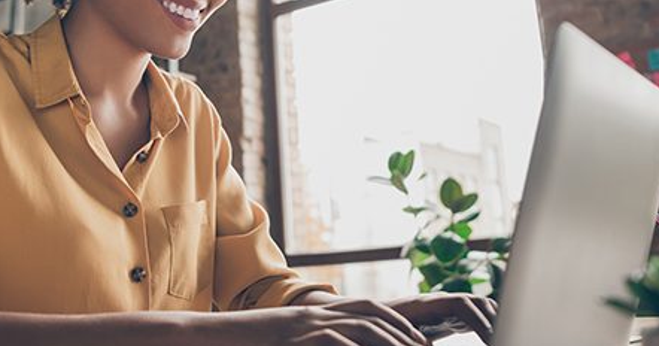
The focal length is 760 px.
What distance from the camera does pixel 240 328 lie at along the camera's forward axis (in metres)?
0.78

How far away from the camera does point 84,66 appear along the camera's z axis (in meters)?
1.29

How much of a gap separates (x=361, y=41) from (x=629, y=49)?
1401 millimetres

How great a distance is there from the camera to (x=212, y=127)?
57.8 inches

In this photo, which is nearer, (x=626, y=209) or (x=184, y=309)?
(x=626, y=209)

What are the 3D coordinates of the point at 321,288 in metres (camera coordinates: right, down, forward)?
(-0.01, 0.19, 1.25)

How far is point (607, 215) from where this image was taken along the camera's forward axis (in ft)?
2.22

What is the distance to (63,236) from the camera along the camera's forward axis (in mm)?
1075

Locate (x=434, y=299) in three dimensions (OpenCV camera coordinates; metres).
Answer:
(0.14, 0.17, 1.03)

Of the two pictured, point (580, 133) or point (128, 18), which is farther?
point (128, 18)

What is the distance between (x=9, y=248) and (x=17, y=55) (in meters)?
0.32

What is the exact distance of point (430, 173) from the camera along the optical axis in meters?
3.70

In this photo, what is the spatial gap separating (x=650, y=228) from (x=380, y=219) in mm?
2987

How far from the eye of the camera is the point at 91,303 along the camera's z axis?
3.59 ft

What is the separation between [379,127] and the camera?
3.88 meters

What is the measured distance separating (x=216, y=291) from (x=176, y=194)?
209 millimetres

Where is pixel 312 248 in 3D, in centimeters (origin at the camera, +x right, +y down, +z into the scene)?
(-9, 39, 401)

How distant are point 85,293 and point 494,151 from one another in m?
2.69

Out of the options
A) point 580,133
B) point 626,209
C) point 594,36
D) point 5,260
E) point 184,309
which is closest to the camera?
point 580,133

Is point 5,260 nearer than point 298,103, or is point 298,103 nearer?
point 5,260

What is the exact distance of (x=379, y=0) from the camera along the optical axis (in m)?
3.91

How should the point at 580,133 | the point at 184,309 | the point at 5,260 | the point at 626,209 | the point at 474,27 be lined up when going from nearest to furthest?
1. the point at 580,133
2. the point at 626,209
3. the point at 5,260
4. the point at 184,309
5. the point at 474,27

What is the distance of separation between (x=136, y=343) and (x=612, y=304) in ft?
1.64
